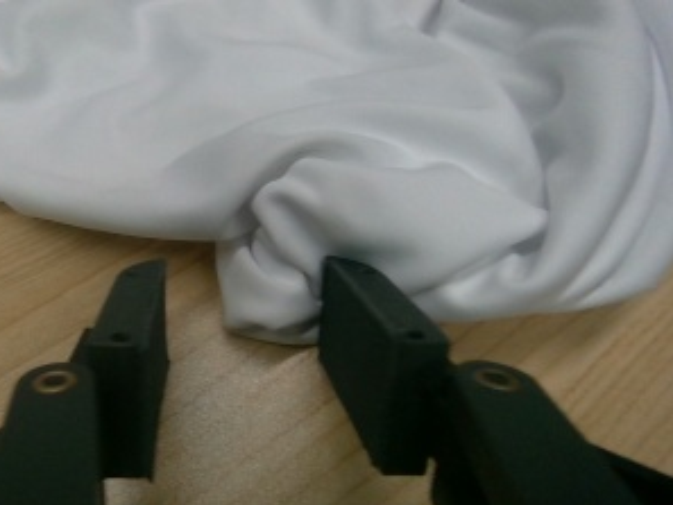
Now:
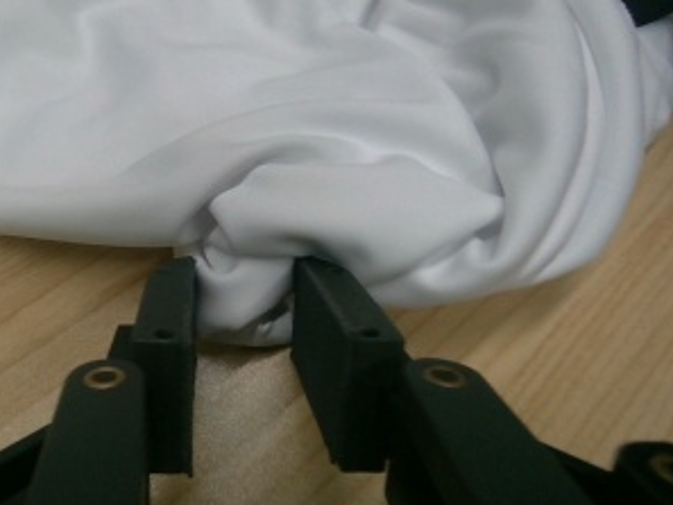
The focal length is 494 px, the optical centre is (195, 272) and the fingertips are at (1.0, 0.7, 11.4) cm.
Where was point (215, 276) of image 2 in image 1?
[257, 271]
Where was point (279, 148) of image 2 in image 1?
[321, 142]
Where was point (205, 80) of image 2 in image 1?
[261, 75]
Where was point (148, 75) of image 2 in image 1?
[200, 69]
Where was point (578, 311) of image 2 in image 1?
[638, 331]
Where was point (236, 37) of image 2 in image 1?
[292, 36]
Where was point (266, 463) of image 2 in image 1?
[301, 459]
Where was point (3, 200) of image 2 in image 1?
[57, 183]
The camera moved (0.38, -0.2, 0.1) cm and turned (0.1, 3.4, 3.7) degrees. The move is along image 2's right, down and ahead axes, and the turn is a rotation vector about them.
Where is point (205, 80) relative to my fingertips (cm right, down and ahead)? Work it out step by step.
Same point in image 1: (261, 75)
Lens distortion: small
Without the rotation = (261, 75) rotated by (-0.1, -3.4, -3.7) degrees = (219, 74)
Shift in x = 219 - 205 = 14 px
Pixels from centre = 219 - 195 = 24 px
Depth = (focal length * move right - pixels from centre * move ahead) / shift = (494 * 0.38 - 24 * 0.1) / 14 = (187.72 - 2.4) / 14 = 185.32 / 14 = 13.2 cm
Right of the camera = (x - centre x) * depth / focal length = (205 - 195) * 13.2 / 494 = 0.3 cm
Down from the camera = (y - centre y) * depth / focal length = (80 - 272) * 13.2 / 494 = -5.1 cm
From the fingertips = (right, down, depth) - fingertips = (0.3, -5.1, 13.2) - (1.0, 0.7, 11.4) = (-0.7, -5.8, 1.8) cm
Between the fingers? no
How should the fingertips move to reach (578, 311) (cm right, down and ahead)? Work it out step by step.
Same point in image 1: (638, 331)
Lens distortion: small
Without the rotation = (638, 331) rotated by (-0.1, -3.4, -3.7) degrees = (591, 303)
Shift in x = 591 - 578 = 13 px
Pixels from centre = 591 - 195 = 396 px
Depth = (focal length * move right - pixels from centre * move ahead) / shift = (494 * 0.38 - 396 * 0.1) / 13 = (187.72 - 39.6) / 13 = 148.12 / 13 = 11.4 cm
Right of the camera: about 9.0 cm
Down from the camera: about 0.9 cm
From the fingertips = (right, down, depth) - fingertips = (9.0, 0.9, 11.4) - (1.0, 0.7, 11.4) = (8.0, 0.2, 0.0) cm
Between the fingers? no
